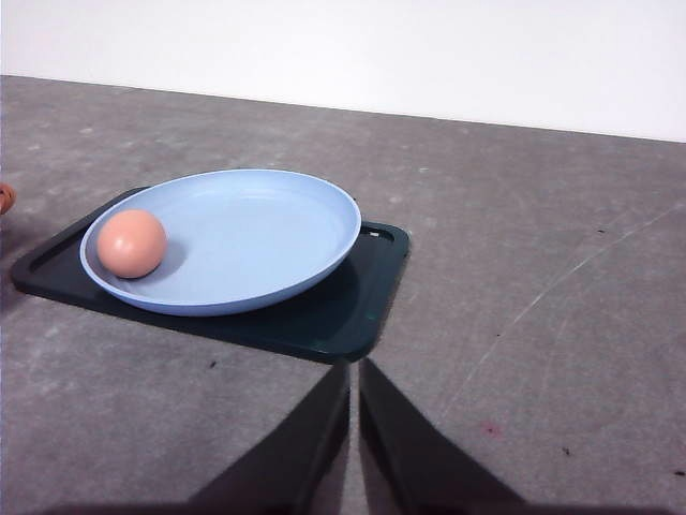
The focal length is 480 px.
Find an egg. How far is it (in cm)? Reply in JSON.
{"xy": [132, 238], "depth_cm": 32.4}
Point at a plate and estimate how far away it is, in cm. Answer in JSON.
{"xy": [255, 236], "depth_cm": 39.3}
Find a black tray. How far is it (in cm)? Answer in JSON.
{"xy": [327, 324], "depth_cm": 31.3}
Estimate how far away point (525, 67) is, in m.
0.651
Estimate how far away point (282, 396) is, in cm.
26.9
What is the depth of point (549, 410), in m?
0.266
